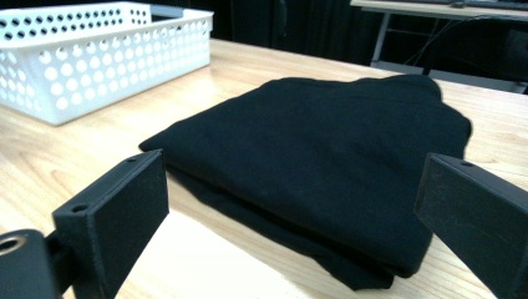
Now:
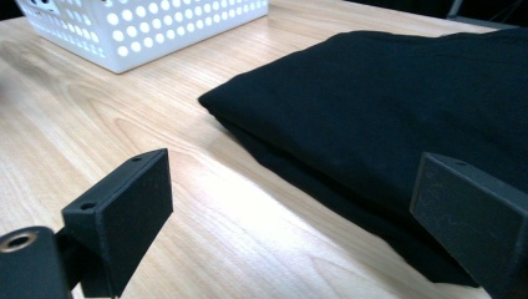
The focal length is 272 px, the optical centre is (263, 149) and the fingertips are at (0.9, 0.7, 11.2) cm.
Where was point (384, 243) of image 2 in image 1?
[313, 262]
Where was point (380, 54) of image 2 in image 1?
[305, 97]
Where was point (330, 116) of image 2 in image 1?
[259, 153]
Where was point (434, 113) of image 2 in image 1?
[345, 145]
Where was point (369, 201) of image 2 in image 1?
[298, 225]
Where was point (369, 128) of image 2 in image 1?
[291, 161]
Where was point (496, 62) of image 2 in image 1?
[392, 101]
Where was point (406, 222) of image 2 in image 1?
[328, 241]
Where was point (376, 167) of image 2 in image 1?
[297, 194]
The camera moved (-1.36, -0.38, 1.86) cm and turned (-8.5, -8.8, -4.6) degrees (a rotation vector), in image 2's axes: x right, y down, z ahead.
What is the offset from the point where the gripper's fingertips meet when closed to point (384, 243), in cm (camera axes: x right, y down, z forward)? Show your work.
Same point in image 1: (313, 262)
Lens distortion: small
Without the rotation = (313, 262) rotated by (8.5, 8.8, 4.6) degrees = (346, 226)
Disparity in x = 346 − 384 = -38 px
Pixels from centre = 346 − 263 = 83 px
Depth = (focal length × move right − pixels from centre × move ahead) ÷ disparity = (272 × (-1.36) − 83 × 1.86) ÷ (-38) = (-369.92 − 154.38) ÷ (-38) = -524.3 ÷ (-38) = 13.8 cm
Right of the camera = (x − centre x) × depth ÷ focal length = (384 − 263) × 13.8 ÷ 272 = 6.1 cm
Down from the camera = (y − centre y) × depth ÷ focal length = (243 − 149) × 13.8 ÷ 272 = 4.8 cm
From the fingertips = (right, down, depth) − fingertips = (6.1, 4.8, 13.8) − (0.9, 0.7, 11.2) = (5.2, 4.1, 2.6) cm
Between the fingers? no
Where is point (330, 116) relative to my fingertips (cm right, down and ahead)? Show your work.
Same point in image 1: (259, 153)
Lens distortion: small
Without the rotation = (259, 153) rotated by (8.5, 8.8, 4.6) degrees = (303, 114)
Disparity in x = 303 − 330 = -27 px
Pixels from centre = 303 − 263 = 40 px
Depth = (focal length × move right − pixels from centre × move ahead) ÷ disparity = (272 × (-1.36) − 40 × 1.86) ÷ (-27) = (-369.92 − 74.4) ÷ (-27) = -444.32 ÷ (-27) = 16.5 cm
Right of the camera = (x − centre x) × depth ÷ focal length = (330 − 263) × 16.5 ÷ 272 = 4.1 cm
Down from the camera = (y − centre y) × depth ÷ focal length = (116 − 149) × 16.5 ÷ 272 = -2.0 cm
From the fingertips = (right, down, depth) − fingertips = (4.1, -2.0, 16.5) − (0.9, 0.7, 11.2) = (3.2, -2.7, 5.3) cm
Between the fingers? no
